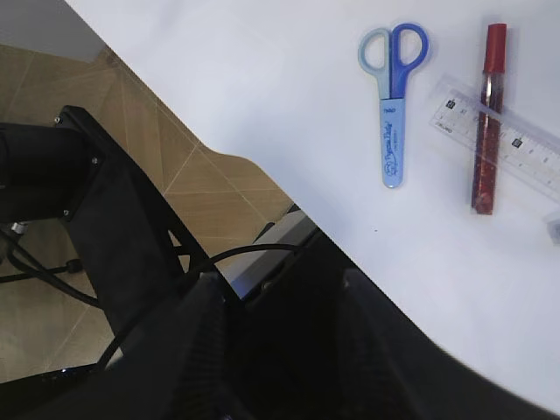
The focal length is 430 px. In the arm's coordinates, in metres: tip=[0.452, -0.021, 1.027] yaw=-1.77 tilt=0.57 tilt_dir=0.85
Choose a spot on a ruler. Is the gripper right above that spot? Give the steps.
Ruler: at (529, 152)
Going straight down, the gripper lands at: (423, 185)
Gap right in the picture ≈ 0.068 m
Gap up in the picture ≈ 0.029 m
Picture right, in the arm's axes = (cos(yaw), sin(yaw)) = (cos(-1.77), sin(-1.77)) = (-0.198, -0.980)
Picture up, in the arm's axes = (-sin(yaw), cos(yaw)) = (0.980, -0.198)
Move = gap right · picture right + gap up · picture up = 0.068 · (-0.198, -0.980) + 0.029 · (0.980, -0.198) = (0.015, -0.072) m
Target = tip + move = (0.452, -0.021) + (0.015, -0.072) = (0.467, -0.093) m
Length of the move = √(0.015² + (-0.072)²) = 0.074 m
Lined up (within 0.02 m)? 0.074 ≥ 0.02, so no
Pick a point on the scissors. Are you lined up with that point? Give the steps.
Scissors: at (391, 76)
Going straight down, the gripper lands at: (423, 185)
Gap right in the picture ≈ -0.027 m
Gap up in the picture ≈ 0.083 m
Picture right, in the arm's axes = (cos(yaw), sin(yaw)) = (cos(-1.77), sin(-1.77)) = (-0.198, -0.980)
Picture up, in the arm's axes = (-sin(yaw), cos(yaw)) = (0.980, -0.198)
Move = gap right · picture right + gap up · picture up = -0.027 · (-0.198, -0.980) + 0.083 · (0.980, -0.198) = (0.087, 0.010) m
Target = tip + move = (0.452, -0.021) + (0.087, 0.010) = (0.539, -0.011) m
Length of the move = √(0.087² + 0.010²) = 0.088 m
Lined up (within 0.02 m)? 0.088 ≥ 0.02, so no
